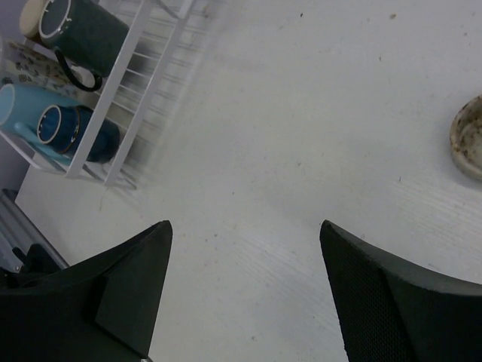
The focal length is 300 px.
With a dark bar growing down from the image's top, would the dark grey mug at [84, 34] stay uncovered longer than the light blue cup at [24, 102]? No
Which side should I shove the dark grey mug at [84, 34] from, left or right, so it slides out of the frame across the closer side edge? Right
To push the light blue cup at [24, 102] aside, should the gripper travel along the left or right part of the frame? Left
